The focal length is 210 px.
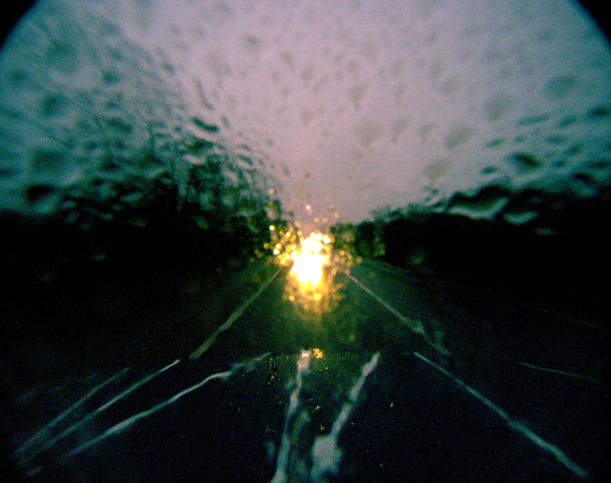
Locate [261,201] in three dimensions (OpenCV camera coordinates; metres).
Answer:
(-12.76, -11.87, 60.66)

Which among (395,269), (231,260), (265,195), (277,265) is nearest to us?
(395,269)

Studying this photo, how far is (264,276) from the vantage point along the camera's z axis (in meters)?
11.8

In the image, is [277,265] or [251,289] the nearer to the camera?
[251,289]

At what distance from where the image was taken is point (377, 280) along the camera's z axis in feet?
30.4

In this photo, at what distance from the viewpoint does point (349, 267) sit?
1340cm

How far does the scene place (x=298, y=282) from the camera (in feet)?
28.8

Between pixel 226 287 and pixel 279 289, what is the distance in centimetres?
298

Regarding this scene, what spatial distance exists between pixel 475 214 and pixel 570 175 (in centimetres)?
1443

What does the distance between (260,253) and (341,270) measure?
1887 centimetres

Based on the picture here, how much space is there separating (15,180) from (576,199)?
34.6 metres

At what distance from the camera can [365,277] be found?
9841 mm

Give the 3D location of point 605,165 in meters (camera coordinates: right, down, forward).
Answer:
(19.88, -5.19, 14.29)

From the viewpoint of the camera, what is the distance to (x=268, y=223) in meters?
58.2

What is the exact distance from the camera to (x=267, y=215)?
55537 millimetres

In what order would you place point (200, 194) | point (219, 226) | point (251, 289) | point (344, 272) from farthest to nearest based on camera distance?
1. point (219, 226)
2. point (200, 194)
3. point (344, 272)
4. point (251, 289)

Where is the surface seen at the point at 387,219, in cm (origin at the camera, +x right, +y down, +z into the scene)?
(2018, -603, 5364)

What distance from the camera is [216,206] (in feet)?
143

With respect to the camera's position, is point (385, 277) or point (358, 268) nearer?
point (385, 277)

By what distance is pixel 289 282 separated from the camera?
356 inches

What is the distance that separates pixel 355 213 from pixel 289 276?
825 centimetres

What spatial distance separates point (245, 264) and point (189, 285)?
9.24 meters

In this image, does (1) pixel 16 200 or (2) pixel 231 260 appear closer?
(1) pixel 16 200
